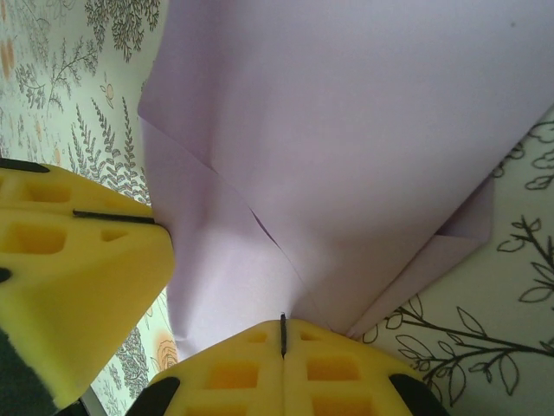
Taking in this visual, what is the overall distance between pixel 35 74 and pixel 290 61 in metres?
0.282

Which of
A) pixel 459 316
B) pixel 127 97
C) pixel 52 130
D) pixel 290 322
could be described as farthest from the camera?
pixel 52 130

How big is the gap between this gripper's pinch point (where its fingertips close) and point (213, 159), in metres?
0.055

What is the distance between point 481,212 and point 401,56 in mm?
31

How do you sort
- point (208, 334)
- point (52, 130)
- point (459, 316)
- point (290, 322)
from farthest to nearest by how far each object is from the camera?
point (52, 130) → point (208, 334) → point (290, 322) → point (459, 316)

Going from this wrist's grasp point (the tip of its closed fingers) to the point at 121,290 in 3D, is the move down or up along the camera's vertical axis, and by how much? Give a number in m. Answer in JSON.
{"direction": "up", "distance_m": 0.017}

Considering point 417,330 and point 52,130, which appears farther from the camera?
point 52,130

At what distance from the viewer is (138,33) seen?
13.4cm

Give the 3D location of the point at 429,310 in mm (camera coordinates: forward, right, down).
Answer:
(66, 30, 20)

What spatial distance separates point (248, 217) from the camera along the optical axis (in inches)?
3.78

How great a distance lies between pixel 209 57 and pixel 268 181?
41mm

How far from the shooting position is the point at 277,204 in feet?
0.286

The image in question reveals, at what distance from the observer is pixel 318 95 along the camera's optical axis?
0.074 m

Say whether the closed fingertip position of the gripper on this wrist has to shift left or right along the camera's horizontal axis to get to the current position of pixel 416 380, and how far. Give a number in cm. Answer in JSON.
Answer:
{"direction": "right", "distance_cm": 2.4}

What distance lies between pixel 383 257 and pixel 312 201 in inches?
0.80

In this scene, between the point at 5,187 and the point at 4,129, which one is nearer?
the point at 5,187

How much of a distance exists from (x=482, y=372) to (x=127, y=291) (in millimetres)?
74

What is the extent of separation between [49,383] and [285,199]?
0.062 metres

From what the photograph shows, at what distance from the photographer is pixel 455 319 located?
63 millimetres

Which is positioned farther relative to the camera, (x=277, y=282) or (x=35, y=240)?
(x=277, y=282)

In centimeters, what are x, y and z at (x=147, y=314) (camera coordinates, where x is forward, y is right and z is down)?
(17.1, -6.7, 5.4)

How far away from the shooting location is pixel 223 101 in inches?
3.76

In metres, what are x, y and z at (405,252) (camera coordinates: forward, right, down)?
(0.067, 0.025, 0.009)

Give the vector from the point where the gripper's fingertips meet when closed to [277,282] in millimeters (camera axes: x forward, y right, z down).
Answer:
(0, -2, -15)

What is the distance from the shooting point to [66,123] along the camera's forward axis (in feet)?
0.738

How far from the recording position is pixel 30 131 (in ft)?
1.023

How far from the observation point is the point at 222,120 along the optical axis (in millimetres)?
97
